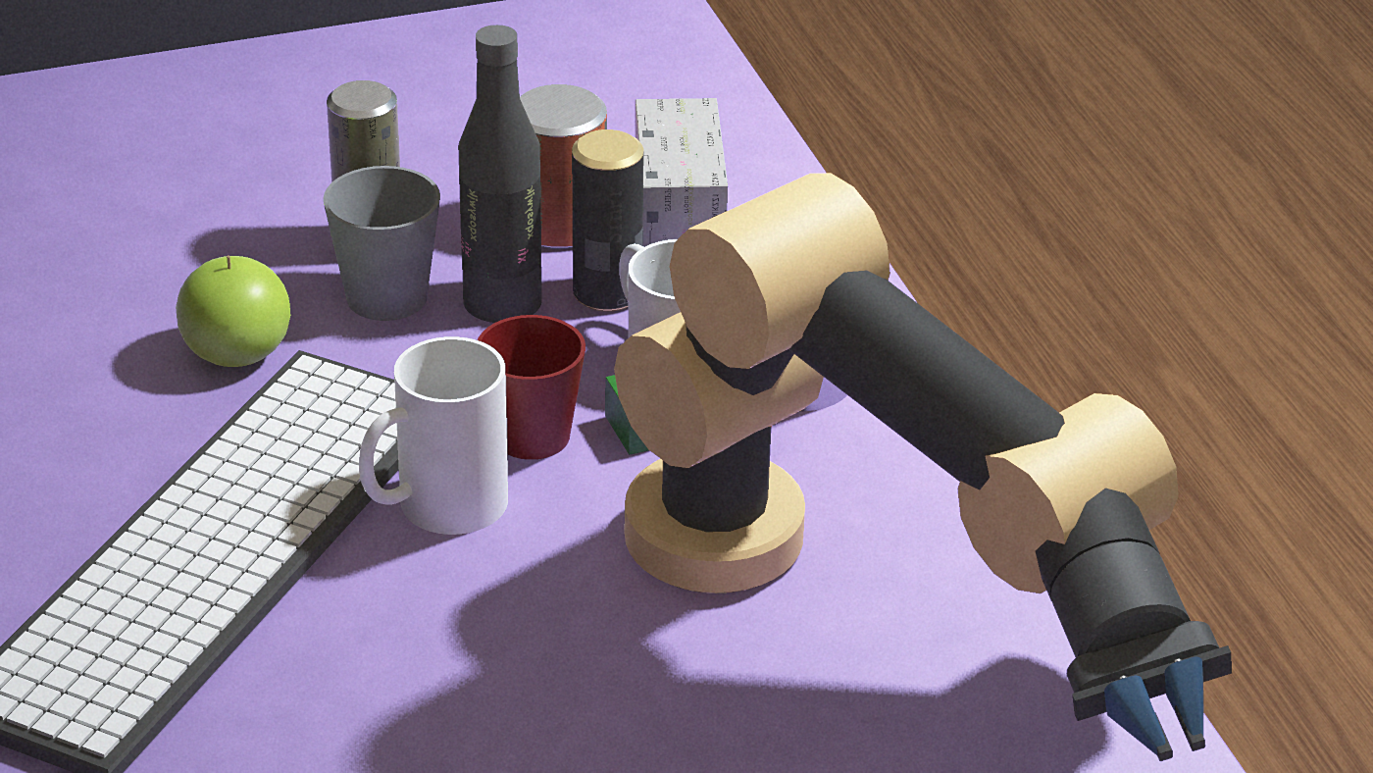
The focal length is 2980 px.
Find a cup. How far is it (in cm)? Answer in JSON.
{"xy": [537, 381], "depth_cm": 205.8}
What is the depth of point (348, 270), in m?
2.22
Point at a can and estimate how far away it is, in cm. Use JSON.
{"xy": [604, 214], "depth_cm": 220.3}
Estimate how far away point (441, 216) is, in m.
2.36
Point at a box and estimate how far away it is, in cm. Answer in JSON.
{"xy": [680, 165], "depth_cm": 228.7}
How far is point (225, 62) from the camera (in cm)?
254.8
